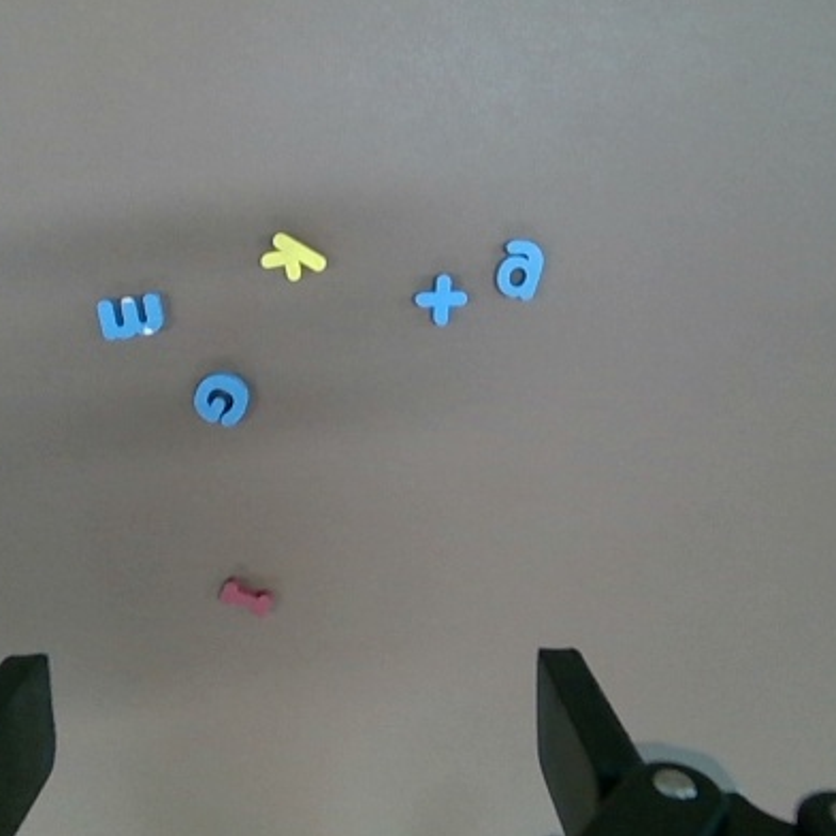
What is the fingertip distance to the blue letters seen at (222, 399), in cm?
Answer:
34.6 centimeters.
